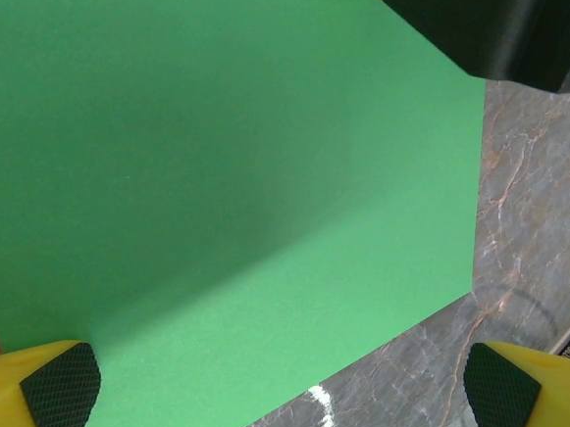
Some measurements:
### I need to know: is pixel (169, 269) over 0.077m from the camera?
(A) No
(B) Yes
B

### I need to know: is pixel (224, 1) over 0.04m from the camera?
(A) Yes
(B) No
A

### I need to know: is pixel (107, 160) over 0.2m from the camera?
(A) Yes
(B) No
B

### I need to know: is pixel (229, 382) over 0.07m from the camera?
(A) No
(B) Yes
B

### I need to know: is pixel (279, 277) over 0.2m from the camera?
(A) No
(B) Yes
A

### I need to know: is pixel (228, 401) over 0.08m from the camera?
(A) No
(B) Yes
B

